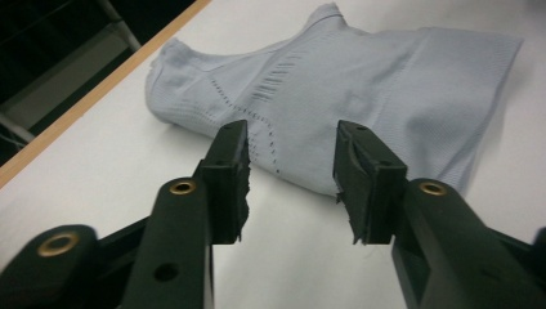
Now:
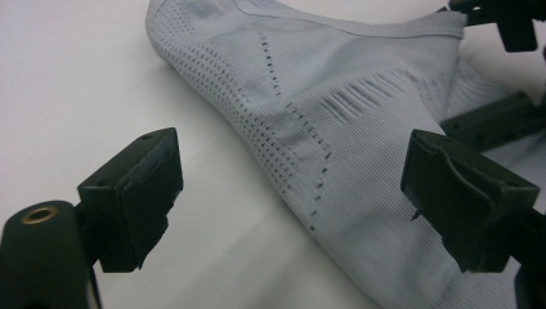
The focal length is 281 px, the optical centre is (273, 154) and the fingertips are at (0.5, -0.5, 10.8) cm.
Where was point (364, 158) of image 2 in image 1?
[287, 114]
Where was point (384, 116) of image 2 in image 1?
[288, 86]
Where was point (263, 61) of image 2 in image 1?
[215, 91]
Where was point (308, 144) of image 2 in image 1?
[256, 124]
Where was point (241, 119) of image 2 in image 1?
[214, 129]
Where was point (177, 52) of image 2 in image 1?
[167, 109]
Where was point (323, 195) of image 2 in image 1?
[275, 147]
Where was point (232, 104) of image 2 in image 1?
[206, 123]
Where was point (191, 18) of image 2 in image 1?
[172, 89]
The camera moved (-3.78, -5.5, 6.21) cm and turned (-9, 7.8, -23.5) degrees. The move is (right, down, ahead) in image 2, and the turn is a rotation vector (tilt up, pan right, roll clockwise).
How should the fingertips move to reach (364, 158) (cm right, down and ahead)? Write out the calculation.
Match in image 1: (287, 114)
Lens distortion: small
With the camera's turn undone = (287, 114) rotated by (9, -7.8, 23.5) degrees = (274, 70)
Parallax in x = 274 − 364 = -90 px
Pixels from centre = 274 − 273 = 1 px
Depth = (focal length × move right − pixels from centre × move ahead) ÷ parallax = (281 × (-3.78) − 1 × 6.21) ÷ (-90) = (-1062.18 − 6.21) ÷ (-90) = -1068.39 ÷ (-90) = 11.9 cm
Right of the camera = (x − centre x) × depth ÷ focal length = (364 − 273) × 11.9 ÷ 281 = 3.9 cm
Down from the camera = (y − centre y) × depth ÷ focal length = (158 − 154) × 11.9 ÷ 281 = 0.2 cm
From the fingertips = (right, down, depth) − fingertips = (3.9, 0.2, 11.9) − (0.5, -0.5, 10.8) = (3.4, 0.7, 1.1) cm
Between the fingers? maybe
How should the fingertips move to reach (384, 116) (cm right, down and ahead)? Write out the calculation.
Match in image 1: (288, 86)
Lens distortion: small
With the camera's turn undone = (288, 86) rotated by (9, -7.8, 23.5) degrees = (287, 43)
Parallax in x = 287 − 384 = -97 px
Pixels from centre = 287 − 273 = 14 px
Depth = (focal length × move right − pixels from centre × move ahead) ÷ parallax = (281 × (-3.78) − 14 × 6.21) ÷ (-97) = (-1062.18 − 86.94) ÷ (-97) = -1149.12 ÷ (-97) = 11.8 cm
Right of the camera = (x − centre x) × depth ÷ focal length = (384 − 273) × 11.8 ÷ 281 = 4.7 cm
Down from the camera = (y − centre y) × depth ÷ focal length = (116 − 154) × 11.8 ÷ 281 = -1.6 cm
From the fingertips = (right, down, depth) − fingertips = (4.7, -1.6, 11.8) − (0.5, -0.5, 10.8) = (4.2, -1.1, 1.0) cm
Between the fingers? maybe
